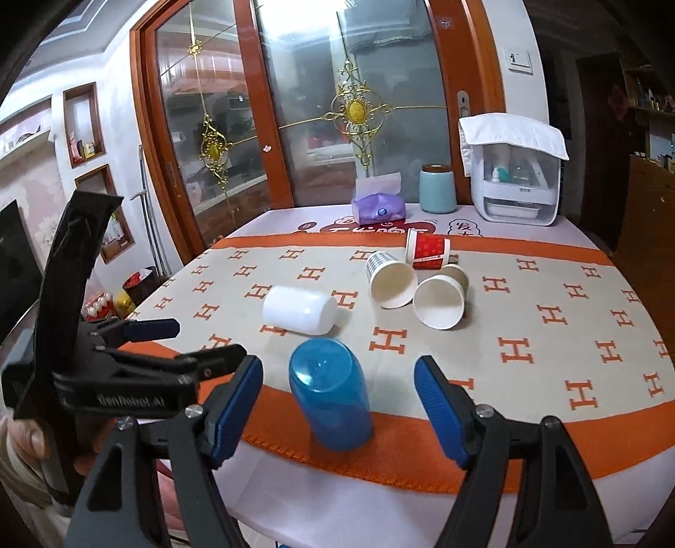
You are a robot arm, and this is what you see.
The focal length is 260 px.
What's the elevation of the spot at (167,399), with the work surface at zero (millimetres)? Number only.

170

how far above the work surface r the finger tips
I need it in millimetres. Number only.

148

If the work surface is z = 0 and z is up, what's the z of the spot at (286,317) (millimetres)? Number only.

36

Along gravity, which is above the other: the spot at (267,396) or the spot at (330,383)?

spot at (330,383)

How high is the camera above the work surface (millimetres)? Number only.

250

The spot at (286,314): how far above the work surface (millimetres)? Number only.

40

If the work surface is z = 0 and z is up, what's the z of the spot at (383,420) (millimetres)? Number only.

0

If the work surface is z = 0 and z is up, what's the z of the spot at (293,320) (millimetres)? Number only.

34

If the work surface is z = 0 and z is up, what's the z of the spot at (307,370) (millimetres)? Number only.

97

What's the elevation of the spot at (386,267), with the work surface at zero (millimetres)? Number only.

66

